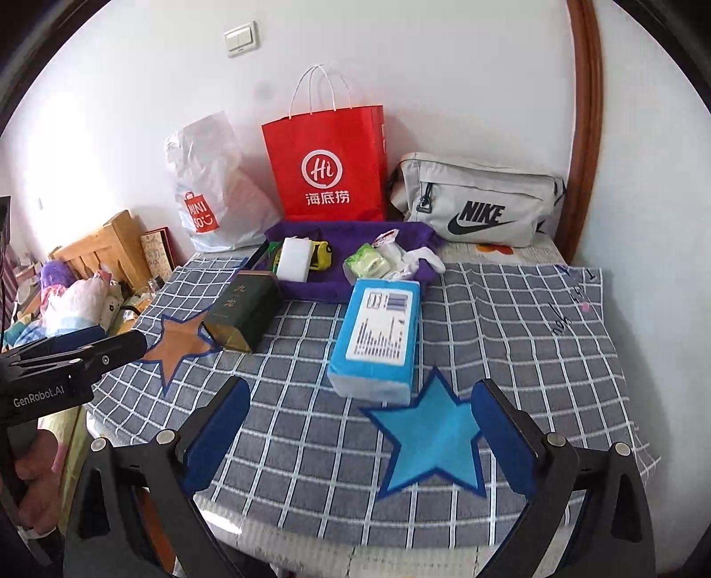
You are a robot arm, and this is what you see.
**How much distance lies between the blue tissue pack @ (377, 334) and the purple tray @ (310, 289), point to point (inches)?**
around 6.3 in

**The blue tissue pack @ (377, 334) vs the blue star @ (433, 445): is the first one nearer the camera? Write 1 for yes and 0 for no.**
0

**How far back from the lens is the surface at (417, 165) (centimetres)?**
around 48.5 cm

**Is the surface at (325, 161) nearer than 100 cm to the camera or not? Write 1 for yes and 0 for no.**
1

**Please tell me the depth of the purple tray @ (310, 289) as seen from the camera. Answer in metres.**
around 0.426 m

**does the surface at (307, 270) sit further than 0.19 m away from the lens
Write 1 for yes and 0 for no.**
1

